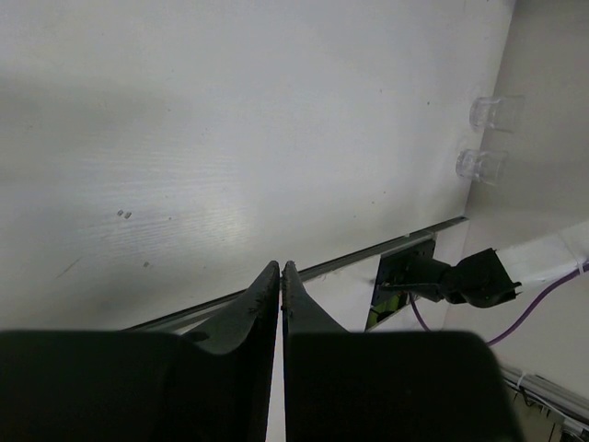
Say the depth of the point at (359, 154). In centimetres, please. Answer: 40.5
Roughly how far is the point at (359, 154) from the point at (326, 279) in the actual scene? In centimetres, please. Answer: 14.6
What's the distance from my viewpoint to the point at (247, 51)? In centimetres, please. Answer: 26.0
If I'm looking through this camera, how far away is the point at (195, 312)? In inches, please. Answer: 11.4
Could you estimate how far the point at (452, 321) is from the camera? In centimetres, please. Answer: 84.5
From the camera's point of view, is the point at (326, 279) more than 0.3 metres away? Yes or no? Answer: Yes
